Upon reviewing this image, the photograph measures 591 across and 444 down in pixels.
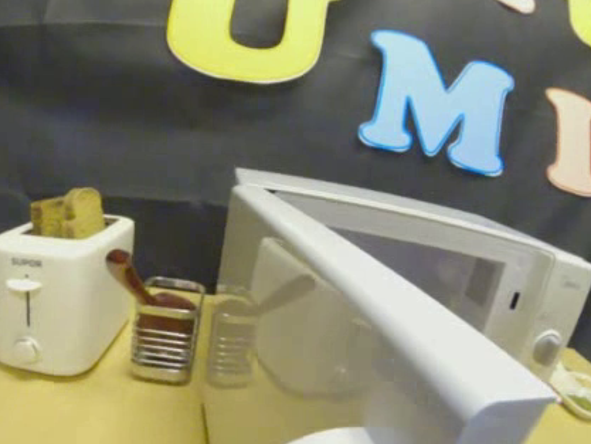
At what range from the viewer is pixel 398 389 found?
10.4 cm

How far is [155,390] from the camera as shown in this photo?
45.5 centimetres

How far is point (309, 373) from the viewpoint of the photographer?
0.528 feet

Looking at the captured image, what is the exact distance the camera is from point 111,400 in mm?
415

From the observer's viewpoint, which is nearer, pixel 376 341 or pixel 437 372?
pixel 437 372

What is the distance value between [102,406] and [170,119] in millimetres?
600

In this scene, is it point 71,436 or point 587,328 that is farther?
point 587,328

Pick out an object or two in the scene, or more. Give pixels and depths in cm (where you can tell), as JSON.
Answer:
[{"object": "white microwave", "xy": [441, 253]}, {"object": "white toaster", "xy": [55, 298], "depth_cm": 41.3}, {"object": "metal utensil holder", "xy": [166, 332], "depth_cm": 47.1}]

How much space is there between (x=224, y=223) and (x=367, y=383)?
0.755 m

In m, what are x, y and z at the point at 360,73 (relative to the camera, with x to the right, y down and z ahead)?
(0.145, -0.364, 0.915)

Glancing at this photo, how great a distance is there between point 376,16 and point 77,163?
28.31 inches

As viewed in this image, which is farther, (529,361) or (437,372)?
(529,361)

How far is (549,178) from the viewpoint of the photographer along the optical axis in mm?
1021

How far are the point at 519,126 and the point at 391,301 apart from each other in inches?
41.44

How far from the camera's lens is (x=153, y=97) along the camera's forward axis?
799 mm

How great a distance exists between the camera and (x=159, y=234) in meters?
0.820

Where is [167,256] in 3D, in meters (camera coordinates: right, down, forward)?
(-0.239, 0.068, 0.827)

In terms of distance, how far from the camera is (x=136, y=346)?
0.467m
